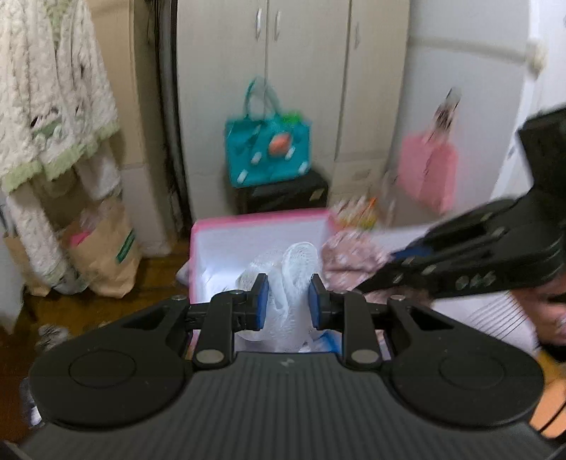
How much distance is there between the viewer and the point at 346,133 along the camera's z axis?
116.3cm

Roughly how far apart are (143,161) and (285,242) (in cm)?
91.2

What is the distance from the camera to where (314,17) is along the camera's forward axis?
2.632 ft

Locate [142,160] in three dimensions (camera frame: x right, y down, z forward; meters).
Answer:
(-0.620, -0.248, 1.004)

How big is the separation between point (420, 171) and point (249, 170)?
2.374 feet

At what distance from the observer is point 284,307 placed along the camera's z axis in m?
0.135

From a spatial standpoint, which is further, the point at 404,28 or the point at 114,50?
the point at 404,28

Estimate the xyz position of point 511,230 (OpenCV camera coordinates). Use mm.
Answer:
(135, 7, 114)

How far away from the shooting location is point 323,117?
107.4 centimetres

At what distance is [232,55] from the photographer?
0.802 meters

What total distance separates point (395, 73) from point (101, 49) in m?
1.291

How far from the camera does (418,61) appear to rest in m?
0.981

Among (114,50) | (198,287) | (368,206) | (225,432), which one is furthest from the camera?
(368,206)

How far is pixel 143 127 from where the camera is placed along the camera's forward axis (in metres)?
0.948

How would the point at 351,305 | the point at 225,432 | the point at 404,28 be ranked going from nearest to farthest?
the point at 225,432
the point at 351,305
the point at 404,28

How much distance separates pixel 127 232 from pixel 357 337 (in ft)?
3.693

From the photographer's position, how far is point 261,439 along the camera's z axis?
1.36 inches

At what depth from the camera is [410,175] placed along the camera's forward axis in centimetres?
109.0

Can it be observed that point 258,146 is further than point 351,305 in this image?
Yes

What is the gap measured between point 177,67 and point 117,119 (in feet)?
0.948

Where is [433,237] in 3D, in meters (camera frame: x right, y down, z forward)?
(0.116, 0.015, 0.184)

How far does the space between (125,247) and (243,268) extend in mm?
770
